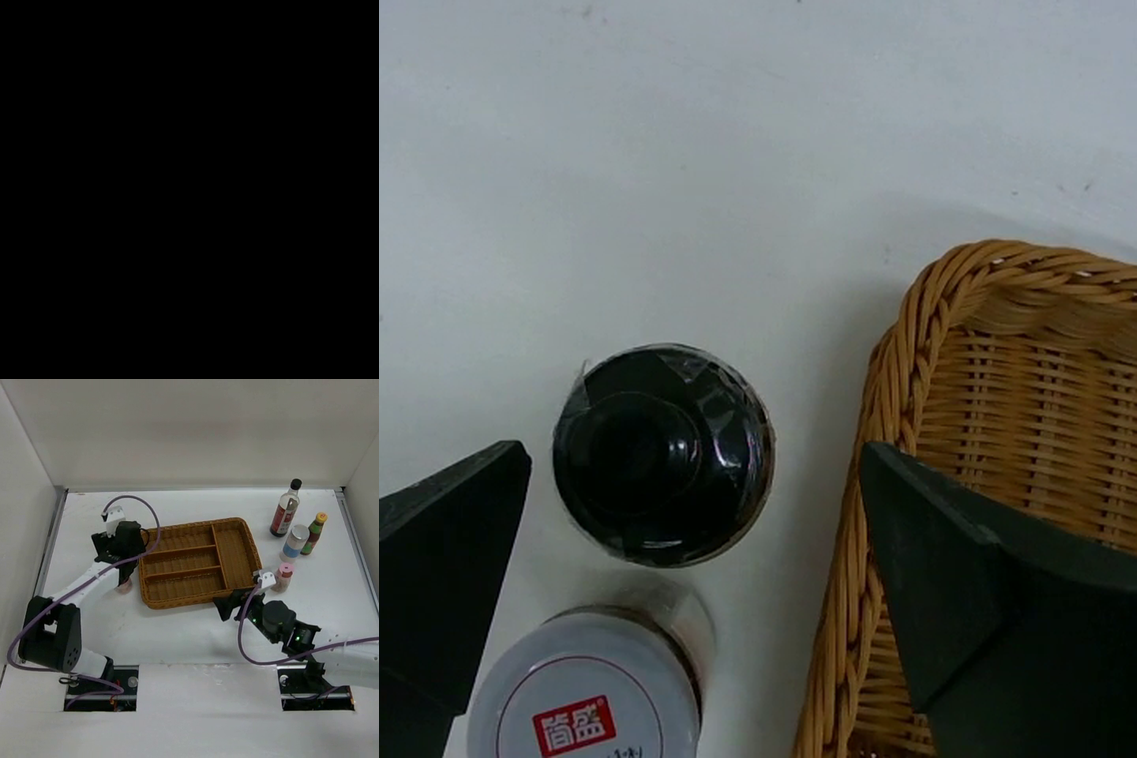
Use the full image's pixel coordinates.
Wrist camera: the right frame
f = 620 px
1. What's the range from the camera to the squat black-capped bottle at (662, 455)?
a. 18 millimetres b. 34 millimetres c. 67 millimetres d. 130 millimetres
d
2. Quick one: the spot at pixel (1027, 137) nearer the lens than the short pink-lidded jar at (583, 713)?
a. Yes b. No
b
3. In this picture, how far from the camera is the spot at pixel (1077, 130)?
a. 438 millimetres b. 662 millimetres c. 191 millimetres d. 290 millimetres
d
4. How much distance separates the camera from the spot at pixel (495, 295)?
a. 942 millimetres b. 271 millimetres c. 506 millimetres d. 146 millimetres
b
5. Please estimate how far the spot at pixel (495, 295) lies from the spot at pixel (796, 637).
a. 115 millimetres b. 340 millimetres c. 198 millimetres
c
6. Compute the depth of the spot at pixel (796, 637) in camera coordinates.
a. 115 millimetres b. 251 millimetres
b
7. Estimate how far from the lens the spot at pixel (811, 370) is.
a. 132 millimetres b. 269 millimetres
b
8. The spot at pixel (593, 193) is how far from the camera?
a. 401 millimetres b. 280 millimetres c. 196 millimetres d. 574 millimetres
b
